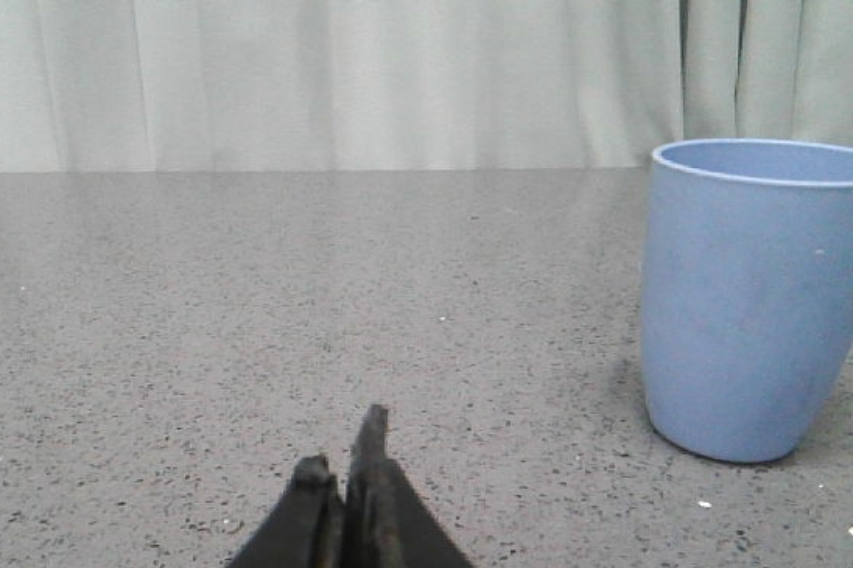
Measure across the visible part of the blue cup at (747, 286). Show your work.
Physical span ≈ 12.1 cm
Edge pixels: (747, 139), (747, 461)
Span in pixels = 461 - 139 = 322 px
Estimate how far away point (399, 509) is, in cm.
9.7
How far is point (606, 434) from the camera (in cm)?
29.9
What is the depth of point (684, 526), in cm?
24.7
